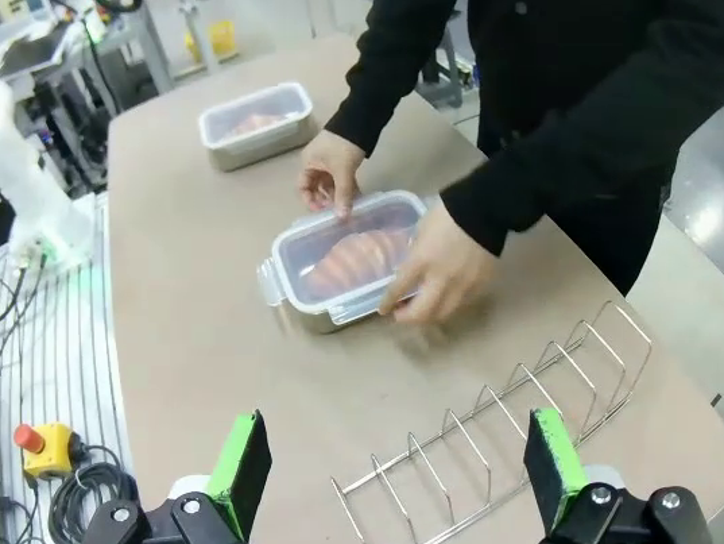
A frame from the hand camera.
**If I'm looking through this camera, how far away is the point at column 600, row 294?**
0.535 metres

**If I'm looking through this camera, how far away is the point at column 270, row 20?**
3.600 metres

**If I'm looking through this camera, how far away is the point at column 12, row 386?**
0.744 metres

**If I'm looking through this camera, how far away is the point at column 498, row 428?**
0.457 metres

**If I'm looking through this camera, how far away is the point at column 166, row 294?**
0.637 metres

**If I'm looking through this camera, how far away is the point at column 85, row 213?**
1.011 metres

